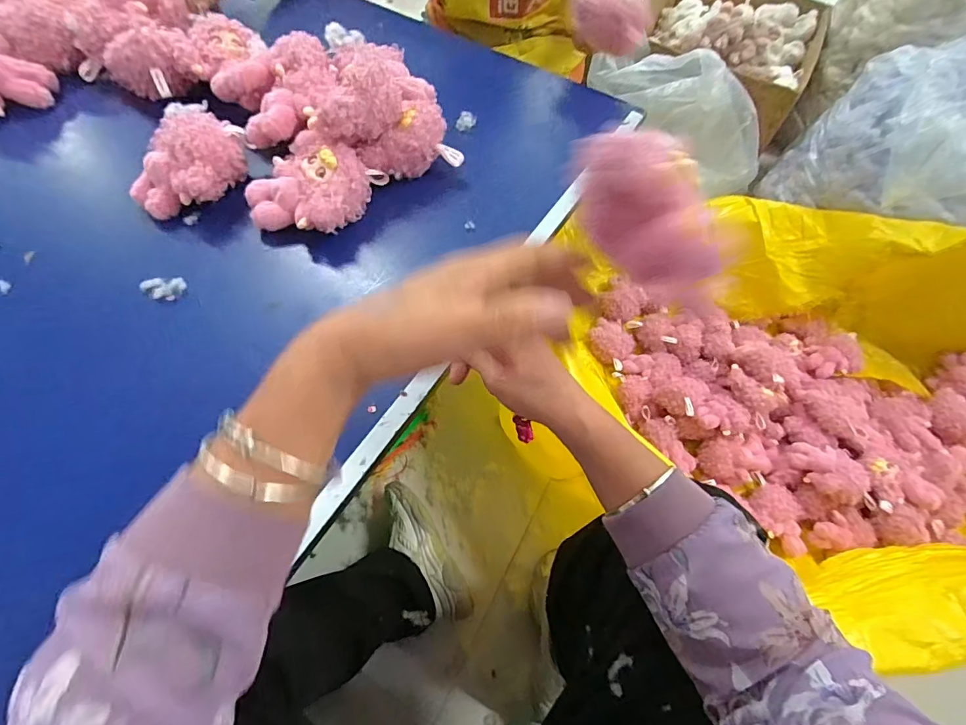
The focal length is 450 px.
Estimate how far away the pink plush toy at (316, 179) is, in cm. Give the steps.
Edge pixels: (249, 183), (387, 182)
Actual size ≈ 15.1 cm
Size in the image = sqrt((387 - 249)^2 + (183 - 182)^2) = 138 px
Depth = focal length * actual size / size in the image = 450 * 15.1 / 138 = 49.2 cm
